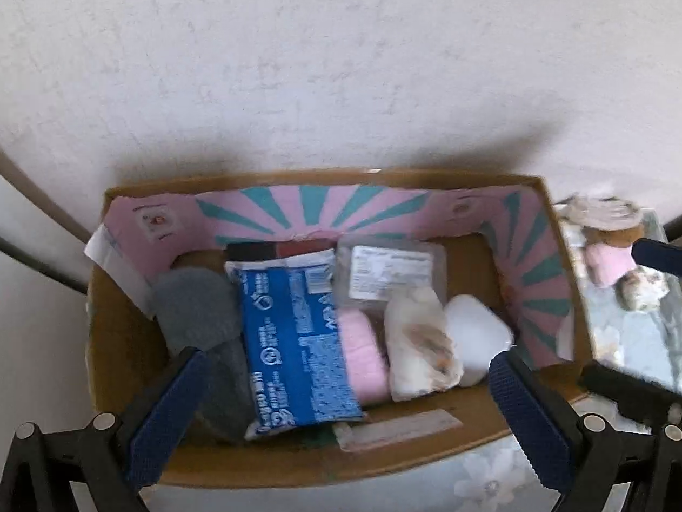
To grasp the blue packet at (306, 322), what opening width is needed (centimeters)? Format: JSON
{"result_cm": 6.7}

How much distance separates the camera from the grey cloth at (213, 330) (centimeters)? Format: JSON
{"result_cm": 22.1}

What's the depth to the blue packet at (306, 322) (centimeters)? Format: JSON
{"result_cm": 24.0}

